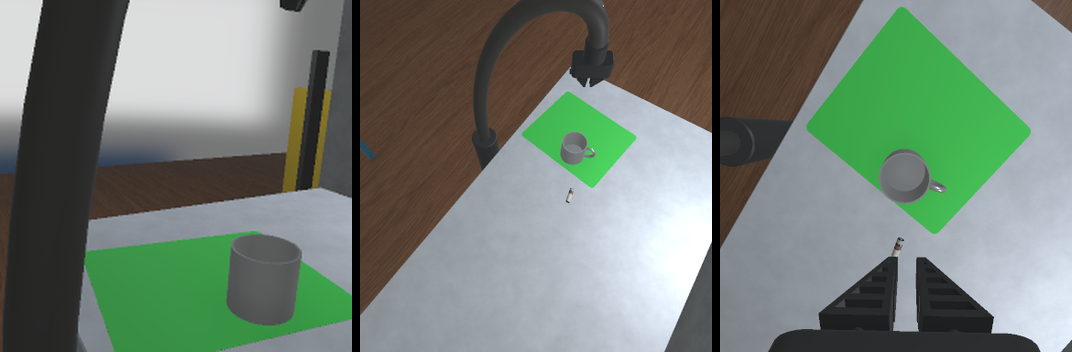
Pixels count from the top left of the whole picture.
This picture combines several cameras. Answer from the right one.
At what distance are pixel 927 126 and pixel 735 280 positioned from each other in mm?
505

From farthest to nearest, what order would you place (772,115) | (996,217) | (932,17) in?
(772,115), (996,217), (932,17)

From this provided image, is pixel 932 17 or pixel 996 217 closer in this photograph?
pixel 932 17

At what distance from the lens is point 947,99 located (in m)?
0.469

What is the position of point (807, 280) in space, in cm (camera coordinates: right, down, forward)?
(-18.4, 22.0, 54.5)

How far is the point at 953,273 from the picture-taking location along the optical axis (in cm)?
53.4

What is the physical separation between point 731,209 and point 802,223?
125.0 cm

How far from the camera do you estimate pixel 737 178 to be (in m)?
1.478

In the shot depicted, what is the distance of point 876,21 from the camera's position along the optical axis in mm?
448

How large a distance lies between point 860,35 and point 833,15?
1.054 meters

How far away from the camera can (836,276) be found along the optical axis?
541 millimetres

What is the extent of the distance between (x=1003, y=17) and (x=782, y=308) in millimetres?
716

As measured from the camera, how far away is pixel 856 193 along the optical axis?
507 millimetres

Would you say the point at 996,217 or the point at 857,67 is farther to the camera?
the point at 996,217

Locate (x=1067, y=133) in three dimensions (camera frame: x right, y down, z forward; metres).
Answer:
(0.326, -0.081, 0.474)

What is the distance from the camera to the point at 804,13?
1.310m

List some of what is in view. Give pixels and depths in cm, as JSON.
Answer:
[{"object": "mug", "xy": [906, 177], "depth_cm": 49.4}, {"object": "battery", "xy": [897, 247], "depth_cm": 51.1}]

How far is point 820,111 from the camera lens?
47.9 cm
